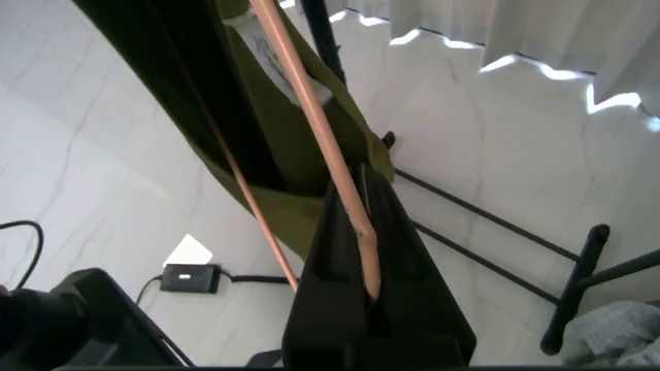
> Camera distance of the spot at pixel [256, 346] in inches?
Around 42.1 inches.
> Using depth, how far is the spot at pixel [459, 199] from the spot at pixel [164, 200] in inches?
Just about 46.5 inches.
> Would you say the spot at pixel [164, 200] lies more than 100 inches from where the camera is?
No
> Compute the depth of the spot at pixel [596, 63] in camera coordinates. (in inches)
Close to 43.7 inches.
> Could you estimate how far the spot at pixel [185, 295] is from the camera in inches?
Roughly 47.5 inches.
